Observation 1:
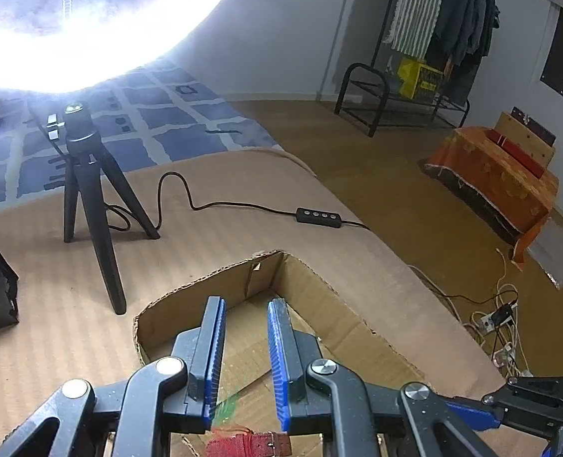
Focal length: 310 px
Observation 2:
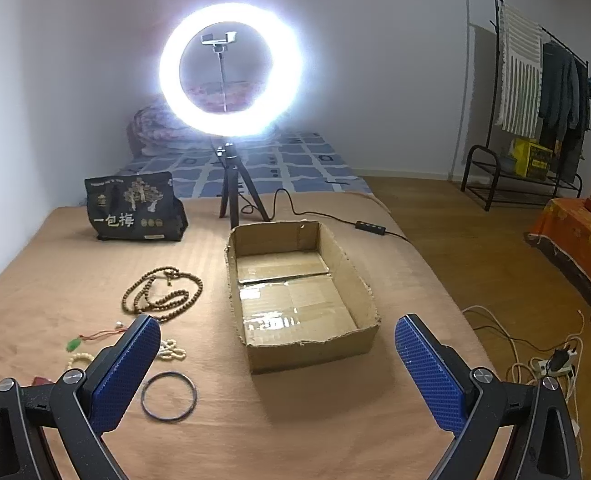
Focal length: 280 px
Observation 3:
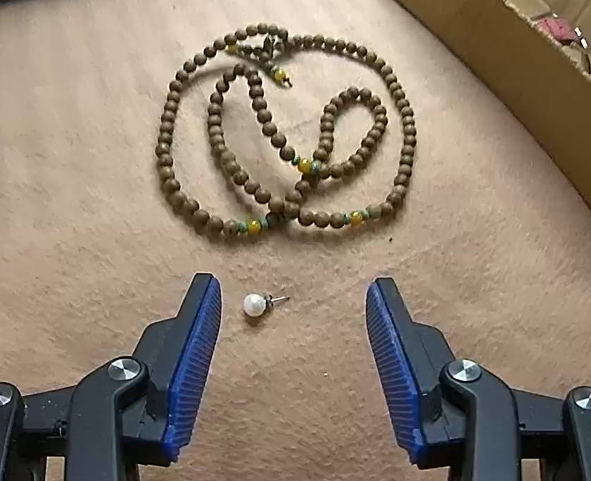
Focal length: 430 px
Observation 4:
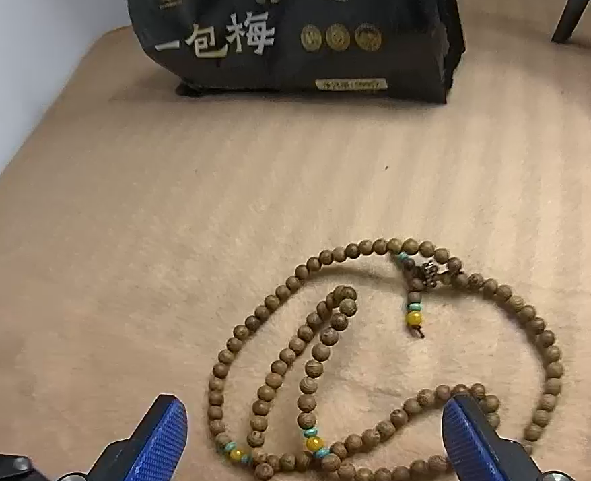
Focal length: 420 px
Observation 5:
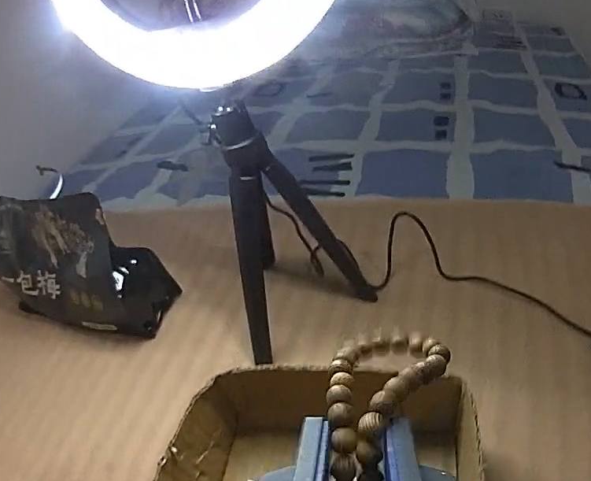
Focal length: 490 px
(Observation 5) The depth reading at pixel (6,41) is 2 feet.
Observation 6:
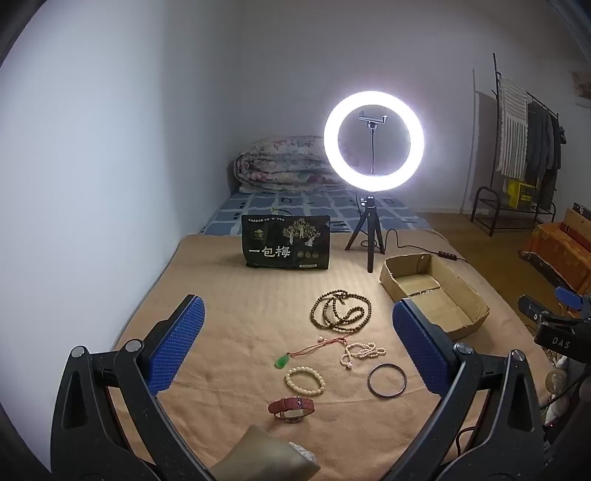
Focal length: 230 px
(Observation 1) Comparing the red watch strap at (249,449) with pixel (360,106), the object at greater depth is pixel (360,106).
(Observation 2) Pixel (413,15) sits 4 feet from the camera.
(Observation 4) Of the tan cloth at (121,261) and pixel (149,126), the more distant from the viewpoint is pixel (149,126).
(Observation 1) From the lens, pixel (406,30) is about 5 feet away.
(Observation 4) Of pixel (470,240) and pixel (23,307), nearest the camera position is pixel (470,240).
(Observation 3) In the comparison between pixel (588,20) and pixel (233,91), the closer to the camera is pixel (233,91).
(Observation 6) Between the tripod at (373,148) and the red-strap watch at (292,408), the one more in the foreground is the red-strap watch.
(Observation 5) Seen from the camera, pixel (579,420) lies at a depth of 1 foot.
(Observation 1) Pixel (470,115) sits 8 feet from the camera.
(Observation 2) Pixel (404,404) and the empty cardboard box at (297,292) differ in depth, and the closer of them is pixel (404,404).
